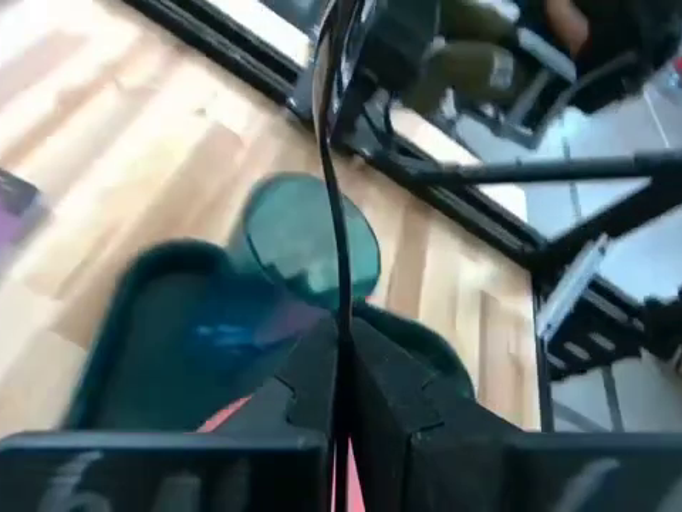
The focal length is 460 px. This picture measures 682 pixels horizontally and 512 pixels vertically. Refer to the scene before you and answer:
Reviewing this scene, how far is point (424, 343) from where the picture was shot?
18.95 inches

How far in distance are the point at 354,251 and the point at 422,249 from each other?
0.315m

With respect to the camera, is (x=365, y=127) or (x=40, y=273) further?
(x=365, y=127)

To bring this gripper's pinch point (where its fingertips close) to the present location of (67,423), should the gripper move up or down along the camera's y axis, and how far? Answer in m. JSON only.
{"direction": "down", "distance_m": 0.084}

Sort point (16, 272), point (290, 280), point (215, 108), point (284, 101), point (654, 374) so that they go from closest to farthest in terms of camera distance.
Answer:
1. point (290, 280)
2. point (16, 272)
3. point (215, 108)
4. point (284, 101)
5. point (654, 374)

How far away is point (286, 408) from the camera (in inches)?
2.46

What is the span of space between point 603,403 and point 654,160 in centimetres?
196.7

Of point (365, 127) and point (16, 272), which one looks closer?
point (16, 272)

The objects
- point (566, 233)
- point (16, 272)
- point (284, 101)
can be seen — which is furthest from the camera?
point (566, 233)

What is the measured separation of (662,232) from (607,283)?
3562mm

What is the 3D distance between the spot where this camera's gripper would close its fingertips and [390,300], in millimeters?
404

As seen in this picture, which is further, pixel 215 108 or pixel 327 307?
pixel 215 108

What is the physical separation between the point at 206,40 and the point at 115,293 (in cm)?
35.7

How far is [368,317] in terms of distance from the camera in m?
0.458

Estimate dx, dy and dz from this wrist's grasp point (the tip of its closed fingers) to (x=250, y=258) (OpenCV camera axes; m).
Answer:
(-0.049, -0.019, 0.133)

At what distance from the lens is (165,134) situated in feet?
1.486

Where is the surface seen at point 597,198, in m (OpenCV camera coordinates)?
(1.667, -0.376, 3.149)

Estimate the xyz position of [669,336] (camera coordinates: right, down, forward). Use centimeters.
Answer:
(49.9, 12.3, 74.0)

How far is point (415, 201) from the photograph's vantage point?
2.066 ft

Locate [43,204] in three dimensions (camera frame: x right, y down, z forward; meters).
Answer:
(-0.238, -0.042, 0.346)

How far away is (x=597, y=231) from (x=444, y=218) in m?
0.193

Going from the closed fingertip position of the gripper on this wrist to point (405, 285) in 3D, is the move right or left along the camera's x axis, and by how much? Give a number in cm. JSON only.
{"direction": "right", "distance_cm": 7.2}

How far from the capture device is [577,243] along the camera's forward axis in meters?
0.644

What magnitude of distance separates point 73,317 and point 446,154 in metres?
0.571

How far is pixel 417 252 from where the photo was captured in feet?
1.892

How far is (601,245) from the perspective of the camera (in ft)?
2.058

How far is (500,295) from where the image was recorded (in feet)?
2.053
